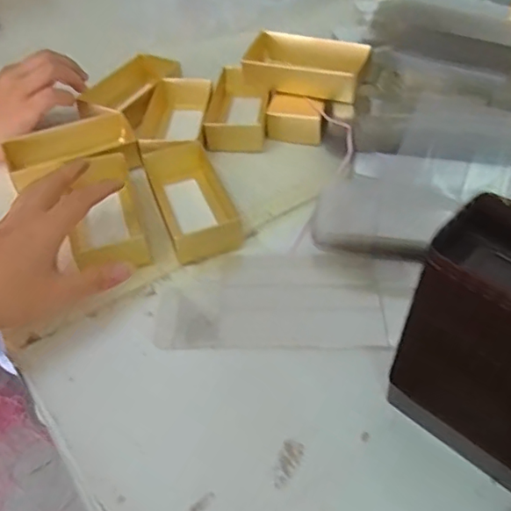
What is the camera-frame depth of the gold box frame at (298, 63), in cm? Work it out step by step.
Edges: (243, 55), (359, 74)
Physical size parallel to the image plane: about 11.7 cm
Size in the image = sqrt((359 - 243)^2 + (74 - 55)^2) = 118 px
Focal length: about 540 px
Distance from the camera = focal length * physical size / size in the image = 540 * 11.7 / 118 = 53.5 cm
